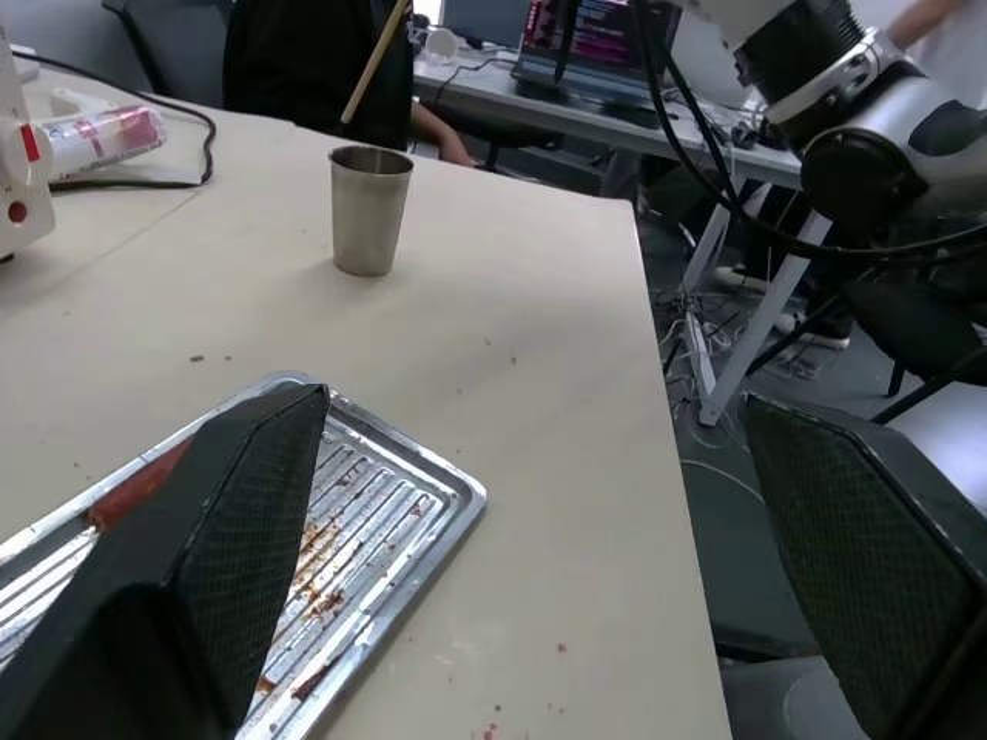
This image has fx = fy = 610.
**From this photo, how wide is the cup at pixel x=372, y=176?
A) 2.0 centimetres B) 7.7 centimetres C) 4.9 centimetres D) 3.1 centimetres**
C

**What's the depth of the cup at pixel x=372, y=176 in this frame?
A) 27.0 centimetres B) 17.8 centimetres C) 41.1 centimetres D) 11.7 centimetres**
C

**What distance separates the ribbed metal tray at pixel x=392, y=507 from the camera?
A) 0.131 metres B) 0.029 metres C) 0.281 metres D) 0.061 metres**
C

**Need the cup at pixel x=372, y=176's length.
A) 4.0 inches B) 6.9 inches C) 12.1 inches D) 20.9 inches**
A

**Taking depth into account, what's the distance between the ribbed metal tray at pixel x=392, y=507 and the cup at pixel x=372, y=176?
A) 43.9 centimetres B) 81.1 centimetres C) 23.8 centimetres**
C

